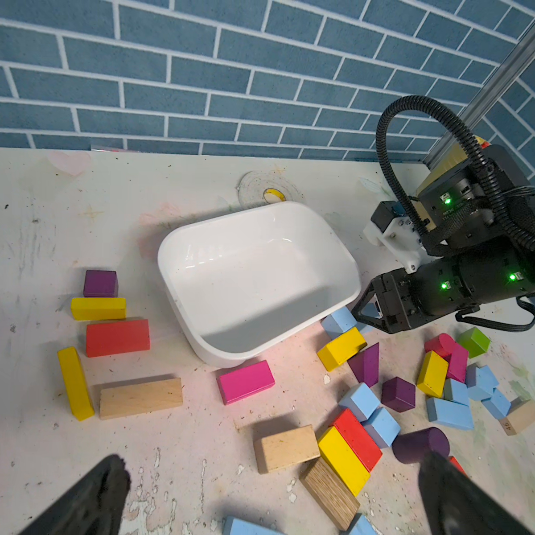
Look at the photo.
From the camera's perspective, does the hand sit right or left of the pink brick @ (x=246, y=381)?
right

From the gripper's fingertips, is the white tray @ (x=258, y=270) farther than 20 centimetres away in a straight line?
yep

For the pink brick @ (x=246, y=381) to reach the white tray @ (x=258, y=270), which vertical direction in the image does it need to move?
up

